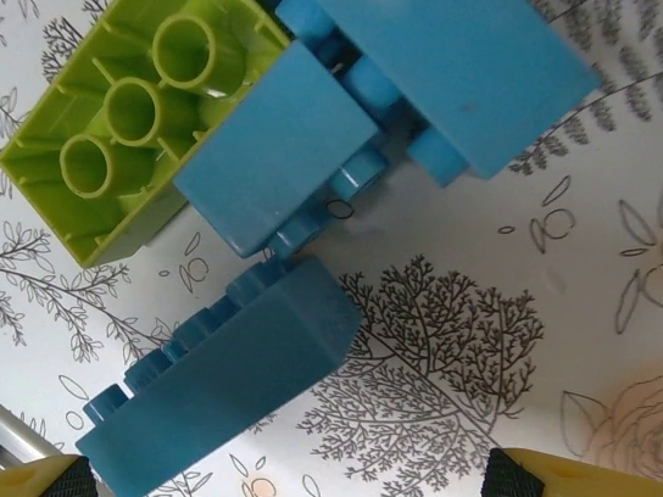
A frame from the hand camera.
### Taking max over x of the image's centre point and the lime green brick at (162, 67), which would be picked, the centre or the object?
the centre

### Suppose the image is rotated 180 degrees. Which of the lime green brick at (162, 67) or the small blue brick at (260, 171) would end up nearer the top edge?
the small blue brick

